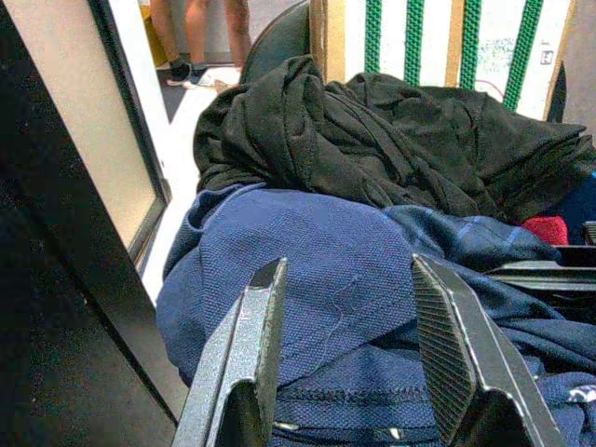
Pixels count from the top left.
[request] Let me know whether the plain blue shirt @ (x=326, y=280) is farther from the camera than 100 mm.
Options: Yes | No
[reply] Yes
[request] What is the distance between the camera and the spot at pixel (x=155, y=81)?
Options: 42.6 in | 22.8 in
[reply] 42.6 in
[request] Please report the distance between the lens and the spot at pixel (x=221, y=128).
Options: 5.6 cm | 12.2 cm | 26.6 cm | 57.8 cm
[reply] 26.6 cm
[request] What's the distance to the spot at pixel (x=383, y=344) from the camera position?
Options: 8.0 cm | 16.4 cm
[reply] 16.4 cm
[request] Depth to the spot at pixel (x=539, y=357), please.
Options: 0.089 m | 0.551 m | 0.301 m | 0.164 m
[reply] 0.164 m
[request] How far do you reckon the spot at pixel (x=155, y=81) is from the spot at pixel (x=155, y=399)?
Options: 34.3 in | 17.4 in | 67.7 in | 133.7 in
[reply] 34.3 in
